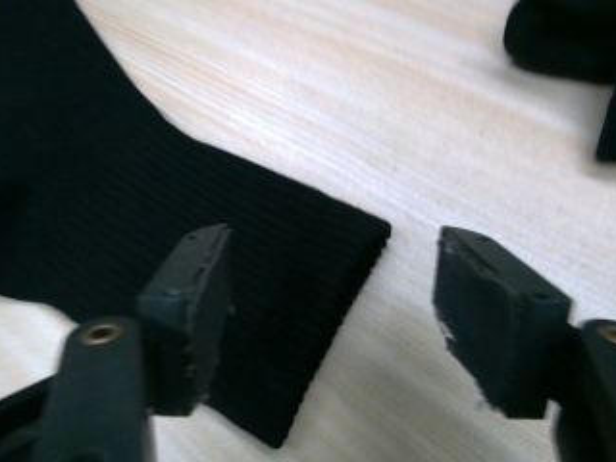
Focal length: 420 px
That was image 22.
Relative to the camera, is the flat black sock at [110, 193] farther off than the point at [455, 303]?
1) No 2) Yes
2) Yes
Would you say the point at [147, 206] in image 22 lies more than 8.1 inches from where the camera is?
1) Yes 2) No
2) No
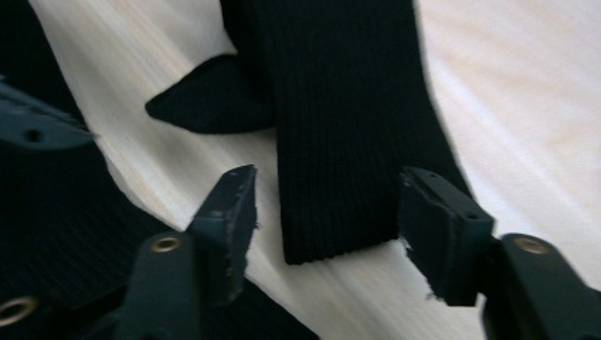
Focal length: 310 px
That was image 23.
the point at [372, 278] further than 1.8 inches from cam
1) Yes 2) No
1) Yes
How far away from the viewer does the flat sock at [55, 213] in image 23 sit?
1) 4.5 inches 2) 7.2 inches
1) 4.5 inches
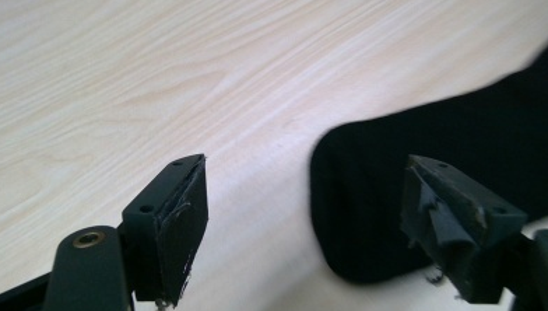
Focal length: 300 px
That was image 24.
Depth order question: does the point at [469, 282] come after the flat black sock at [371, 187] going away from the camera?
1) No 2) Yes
1) No
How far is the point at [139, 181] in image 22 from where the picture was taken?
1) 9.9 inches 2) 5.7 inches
2) 5.7 inches
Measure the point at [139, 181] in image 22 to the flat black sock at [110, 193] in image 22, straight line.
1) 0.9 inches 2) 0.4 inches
2) 0.4 inches
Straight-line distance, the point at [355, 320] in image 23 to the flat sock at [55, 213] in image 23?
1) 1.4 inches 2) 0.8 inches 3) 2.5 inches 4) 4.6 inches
4) 4.6 inches
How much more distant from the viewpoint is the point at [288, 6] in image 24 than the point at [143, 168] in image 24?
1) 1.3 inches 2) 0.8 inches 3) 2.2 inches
3) 2.2 inches
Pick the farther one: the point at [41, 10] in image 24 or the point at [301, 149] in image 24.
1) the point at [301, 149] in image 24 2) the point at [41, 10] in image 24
2) the point at [41, 10] in image 24
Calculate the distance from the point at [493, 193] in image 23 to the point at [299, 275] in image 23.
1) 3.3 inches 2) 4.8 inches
1) 3.3 inches
